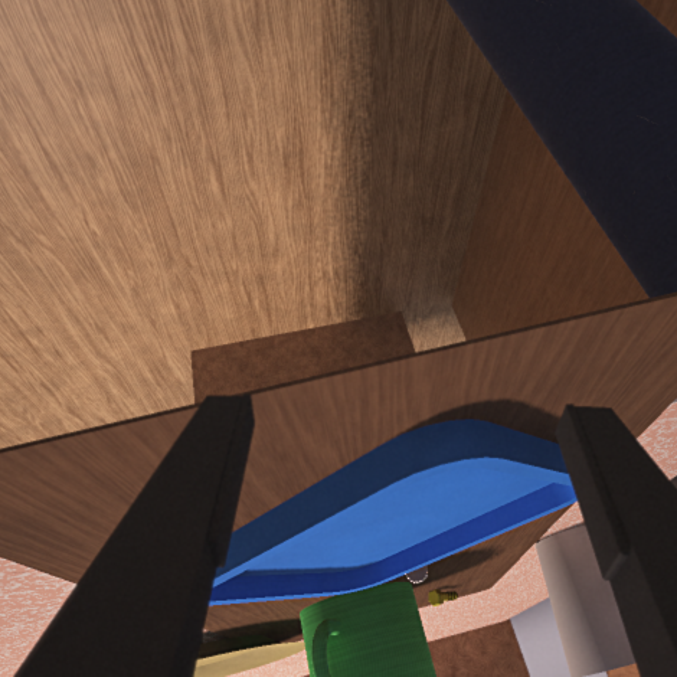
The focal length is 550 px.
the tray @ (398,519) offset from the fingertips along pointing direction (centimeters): 6.4
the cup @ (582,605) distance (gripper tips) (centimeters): 34.4
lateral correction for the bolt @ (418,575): right
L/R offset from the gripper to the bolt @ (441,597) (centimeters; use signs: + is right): 6.5
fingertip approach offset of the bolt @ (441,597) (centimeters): 15.3
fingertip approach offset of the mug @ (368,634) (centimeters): 8.4
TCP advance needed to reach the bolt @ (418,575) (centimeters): 9.3
